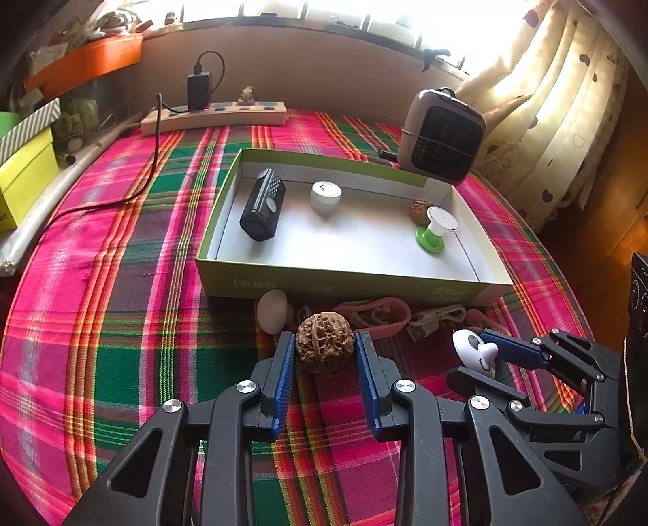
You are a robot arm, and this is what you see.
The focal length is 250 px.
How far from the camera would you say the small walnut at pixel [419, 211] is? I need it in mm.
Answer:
232mm
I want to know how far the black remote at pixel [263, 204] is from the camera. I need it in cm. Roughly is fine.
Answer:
17cm
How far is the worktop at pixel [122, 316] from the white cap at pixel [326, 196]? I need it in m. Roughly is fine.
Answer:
0.19m
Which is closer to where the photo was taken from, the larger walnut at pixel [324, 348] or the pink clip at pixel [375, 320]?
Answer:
The larger walnut
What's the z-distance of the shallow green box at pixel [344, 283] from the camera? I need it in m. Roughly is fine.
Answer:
0.15m
